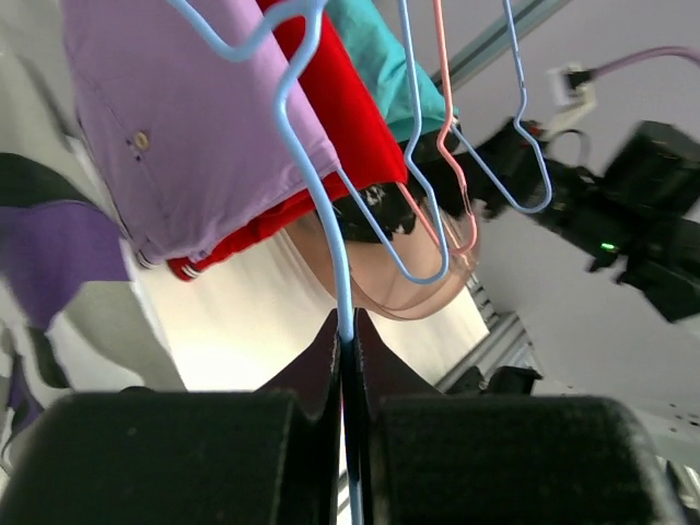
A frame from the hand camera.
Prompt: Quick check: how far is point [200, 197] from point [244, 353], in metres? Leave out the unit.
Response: 0.217

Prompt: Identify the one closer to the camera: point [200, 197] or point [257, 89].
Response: point [257, 89]

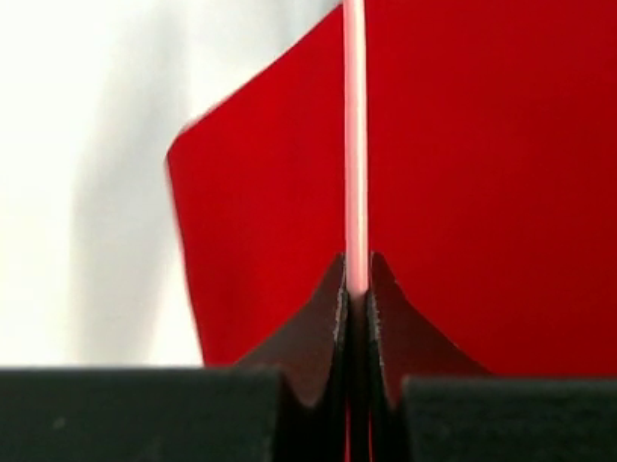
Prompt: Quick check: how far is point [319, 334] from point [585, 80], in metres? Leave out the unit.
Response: 0.120

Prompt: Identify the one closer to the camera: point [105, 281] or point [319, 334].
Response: point [319, 334]

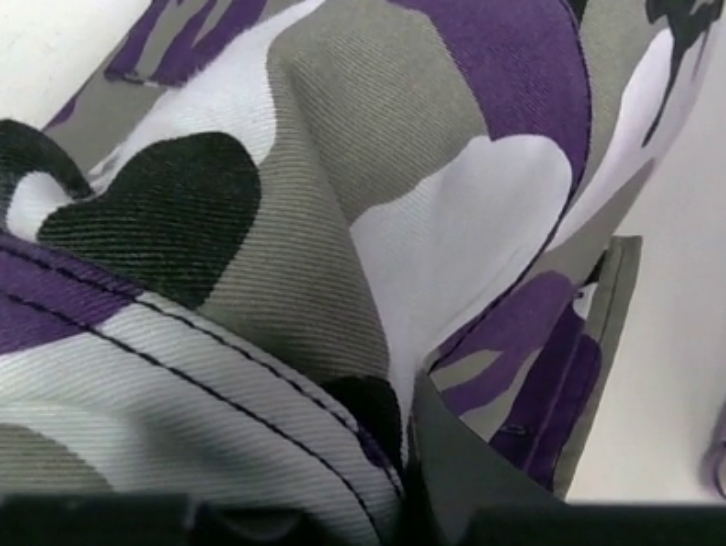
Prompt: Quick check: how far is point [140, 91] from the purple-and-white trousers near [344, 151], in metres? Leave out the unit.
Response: 0.260

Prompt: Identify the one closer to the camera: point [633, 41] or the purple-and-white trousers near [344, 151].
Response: purple-and-white trousers near [344, 151]

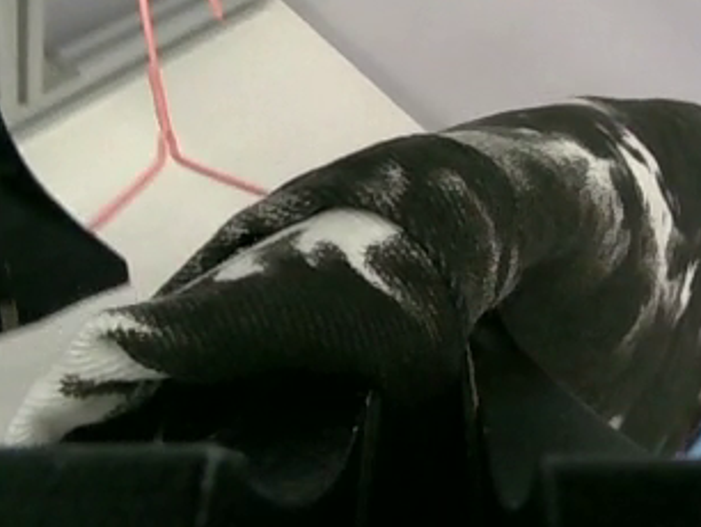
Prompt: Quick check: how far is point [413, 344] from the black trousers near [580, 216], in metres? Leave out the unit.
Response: 0.055

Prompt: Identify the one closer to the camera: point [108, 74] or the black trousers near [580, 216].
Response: black trousers near [580, 216]

